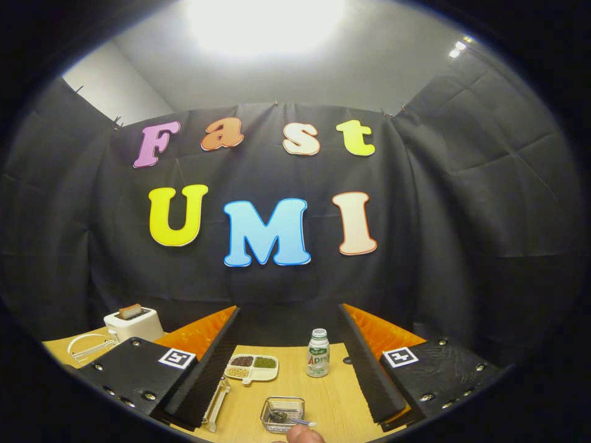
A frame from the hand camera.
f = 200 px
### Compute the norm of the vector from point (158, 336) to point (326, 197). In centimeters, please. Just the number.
91.6

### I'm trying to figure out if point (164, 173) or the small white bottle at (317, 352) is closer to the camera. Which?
small white bottle at (317, 352)

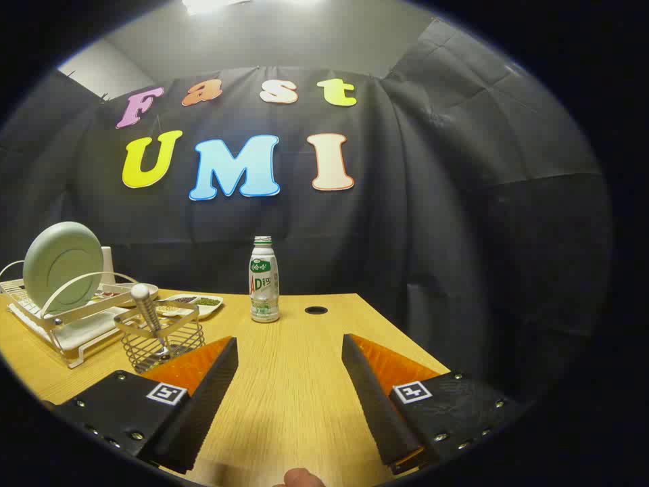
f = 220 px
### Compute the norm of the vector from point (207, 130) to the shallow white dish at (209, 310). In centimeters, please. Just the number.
80.1

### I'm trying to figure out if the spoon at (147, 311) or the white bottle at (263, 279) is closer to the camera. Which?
spoon

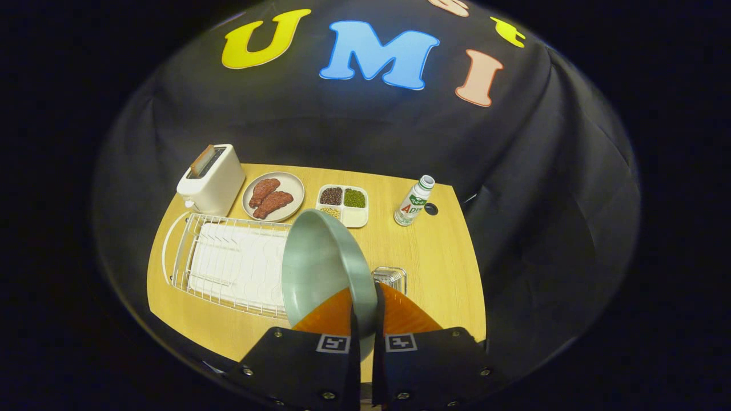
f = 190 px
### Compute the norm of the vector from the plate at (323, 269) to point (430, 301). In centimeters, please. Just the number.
35.8

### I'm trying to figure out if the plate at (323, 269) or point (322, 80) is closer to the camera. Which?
plate at (323, 269)

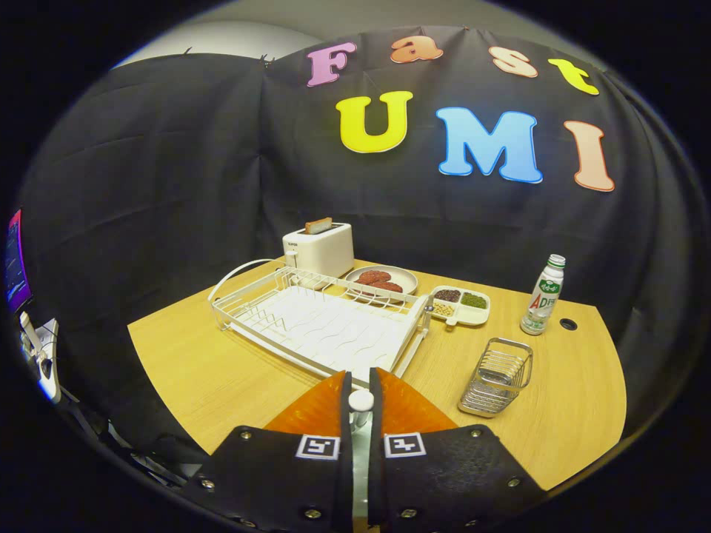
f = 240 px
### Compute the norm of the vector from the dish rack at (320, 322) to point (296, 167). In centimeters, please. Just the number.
76.4

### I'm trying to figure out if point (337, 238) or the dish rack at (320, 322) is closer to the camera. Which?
dish rack at (320, 322)

